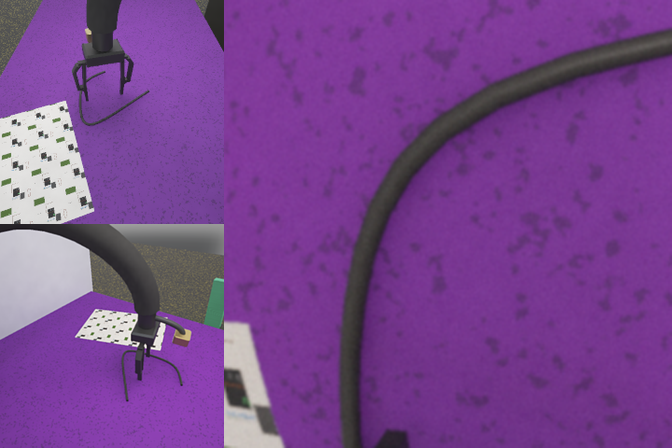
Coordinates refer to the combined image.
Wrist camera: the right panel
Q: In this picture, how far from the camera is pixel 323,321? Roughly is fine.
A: Approximately 151 millimetres
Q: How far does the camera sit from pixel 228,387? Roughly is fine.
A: Approximately 170 millimetres
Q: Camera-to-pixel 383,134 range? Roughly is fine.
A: Approximately 135 millimetres
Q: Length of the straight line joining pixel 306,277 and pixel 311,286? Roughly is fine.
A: Approximately 3 millimetres
